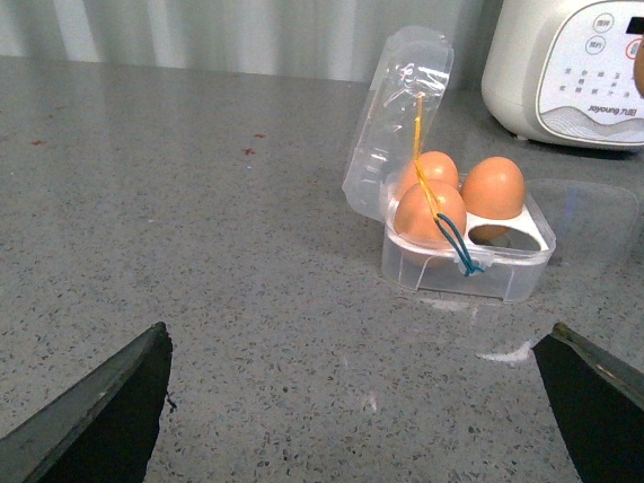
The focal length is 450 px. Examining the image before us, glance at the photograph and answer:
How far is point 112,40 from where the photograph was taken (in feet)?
2.441

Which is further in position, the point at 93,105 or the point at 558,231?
the point at 93,105

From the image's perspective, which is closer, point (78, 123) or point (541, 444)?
point (541, 444)

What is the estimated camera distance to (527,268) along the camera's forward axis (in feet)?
0.840

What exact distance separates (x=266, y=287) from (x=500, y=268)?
0.135m

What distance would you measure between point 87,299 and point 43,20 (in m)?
0.708

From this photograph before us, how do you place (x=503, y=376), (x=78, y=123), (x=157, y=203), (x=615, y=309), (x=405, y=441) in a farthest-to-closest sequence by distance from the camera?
(x=78, y=123)
(x=157, y=203)
(x=615, y=309)
(x=503, y=376)
(x=405, y=441)

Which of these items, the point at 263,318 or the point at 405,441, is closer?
the point at 405,441

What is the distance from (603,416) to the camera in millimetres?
81

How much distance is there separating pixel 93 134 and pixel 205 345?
348 mm

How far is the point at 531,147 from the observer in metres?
0.517

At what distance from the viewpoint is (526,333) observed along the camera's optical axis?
25.2cm

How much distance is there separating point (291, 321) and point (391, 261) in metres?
0.073

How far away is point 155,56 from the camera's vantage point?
2.473 feet

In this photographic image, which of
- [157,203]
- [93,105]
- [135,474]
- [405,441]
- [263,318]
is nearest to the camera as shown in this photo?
[135,474]

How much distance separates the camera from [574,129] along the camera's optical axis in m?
0.473

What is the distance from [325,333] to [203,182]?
0.208 m

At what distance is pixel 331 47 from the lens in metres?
0.728

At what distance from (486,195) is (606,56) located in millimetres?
265

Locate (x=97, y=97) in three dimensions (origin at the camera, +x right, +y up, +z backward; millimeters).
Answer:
(-297, 190, -588)

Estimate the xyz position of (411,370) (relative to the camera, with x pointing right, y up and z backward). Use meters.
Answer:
(0.044, -0.064, -0.223)

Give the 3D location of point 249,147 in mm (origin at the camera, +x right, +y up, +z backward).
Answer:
(-75, 97, -464)

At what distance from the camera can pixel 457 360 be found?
0.756 ft
